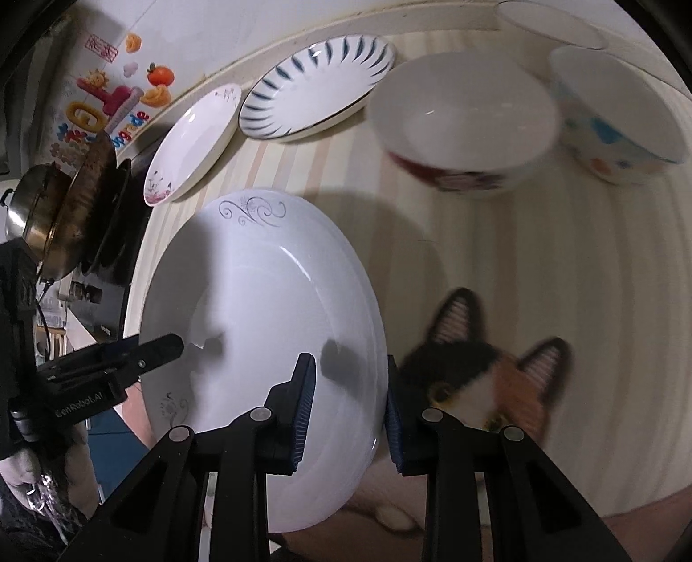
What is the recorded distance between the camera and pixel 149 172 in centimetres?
29.7

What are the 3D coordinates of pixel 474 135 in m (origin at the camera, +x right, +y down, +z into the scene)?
(0.092, -0.105, 0.161)

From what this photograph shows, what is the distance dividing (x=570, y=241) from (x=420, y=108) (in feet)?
0.490

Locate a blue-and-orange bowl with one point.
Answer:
[614, 119]

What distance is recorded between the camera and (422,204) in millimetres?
165

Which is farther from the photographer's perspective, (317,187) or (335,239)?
(317,187)

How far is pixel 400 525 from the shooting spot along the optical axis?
0.388 feet

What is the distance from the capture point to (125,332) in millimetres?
281

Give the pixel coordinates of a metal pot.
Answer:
(57, 221)

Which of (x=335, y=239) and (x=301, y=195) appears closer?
(x=335, y=239)

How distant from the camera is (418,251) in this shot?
159 mm

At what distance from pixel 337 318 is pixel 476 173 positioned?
9.7cm

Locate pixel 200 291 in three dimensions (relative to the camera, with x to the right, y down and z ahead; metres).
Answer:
(-0.101, 0.006, 0.172)

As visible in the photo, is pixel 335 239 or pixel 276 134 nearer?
pixel 335 239

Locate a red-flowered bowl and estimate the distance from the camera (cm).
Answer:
[462,122], 16.7 cm

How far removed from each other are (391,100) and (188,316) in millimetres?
222

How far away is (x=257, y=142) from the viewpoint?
0.248m

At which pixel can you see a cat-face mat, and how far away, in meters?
(488, 381), 0.127 meters

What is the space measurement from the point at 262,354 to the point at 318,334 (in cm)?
4.5

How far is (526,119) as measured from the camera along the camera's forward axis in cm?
14.8

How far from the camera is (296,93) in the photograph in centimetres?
24.8
